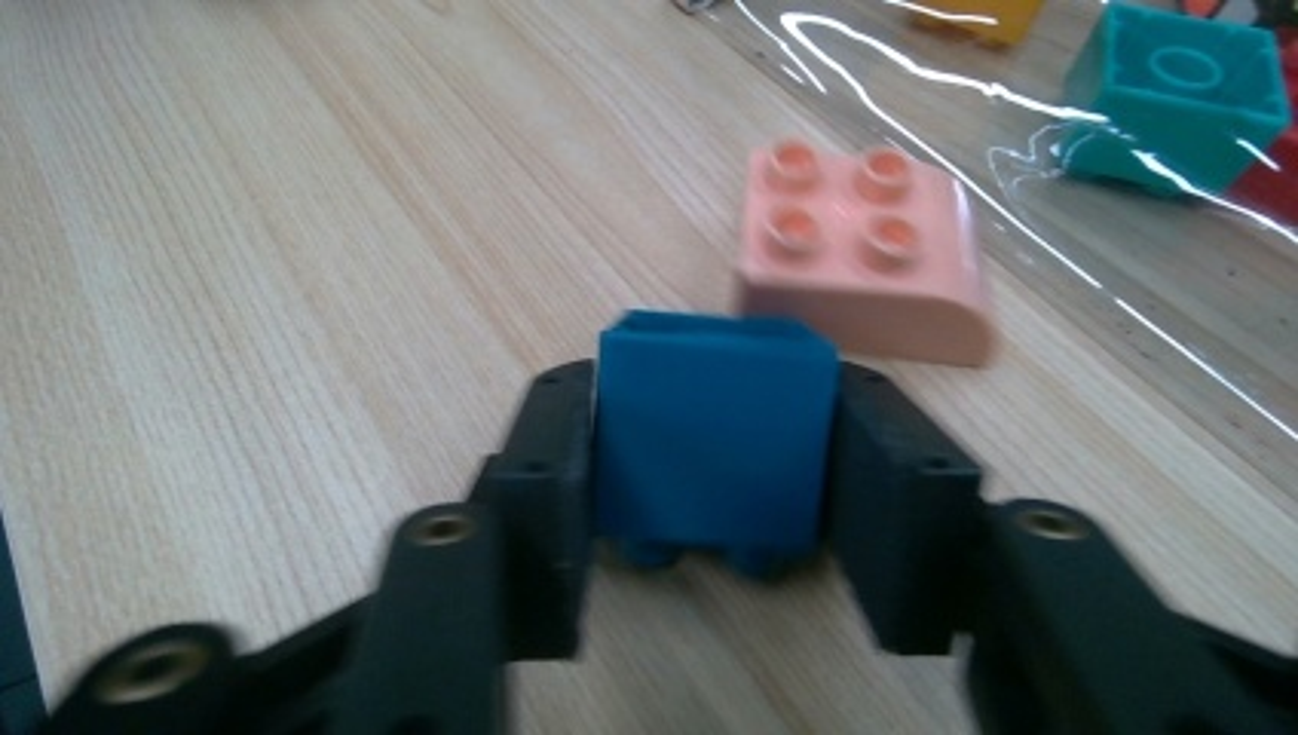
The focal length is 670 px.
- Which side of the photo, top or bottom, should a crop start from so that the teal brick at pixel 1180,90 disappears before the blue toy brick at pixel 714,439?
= top
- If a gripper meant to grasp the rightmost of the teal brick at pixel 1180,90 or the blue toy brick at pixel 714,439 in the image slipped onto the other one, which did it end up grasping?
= the blue toy brick
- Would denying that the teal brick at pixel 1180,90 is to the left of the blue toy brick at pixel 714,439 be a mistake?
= no
